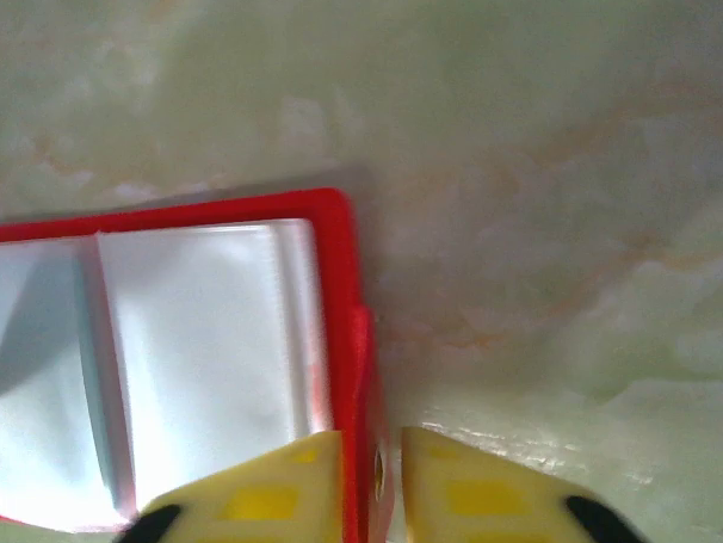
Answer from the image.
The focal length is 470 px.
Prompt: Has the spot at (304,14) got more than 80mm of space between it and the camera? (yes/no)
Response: Yes

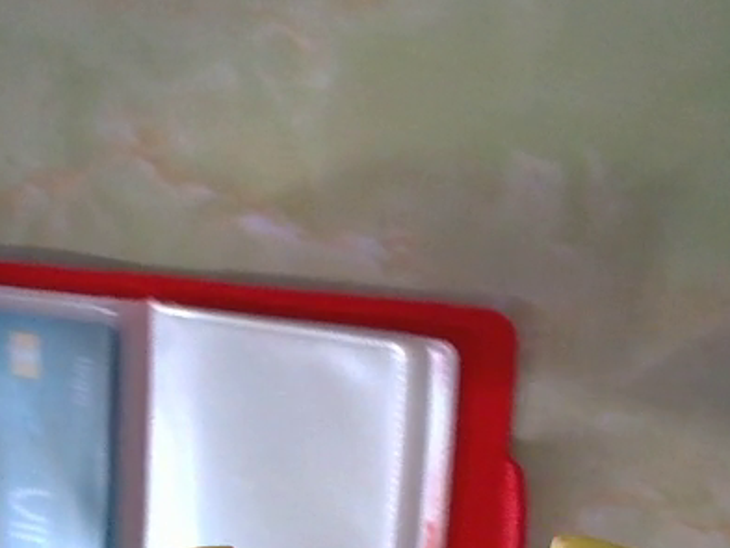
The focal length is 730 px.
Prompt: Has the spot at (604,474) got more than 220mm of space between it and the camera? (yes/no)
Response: No

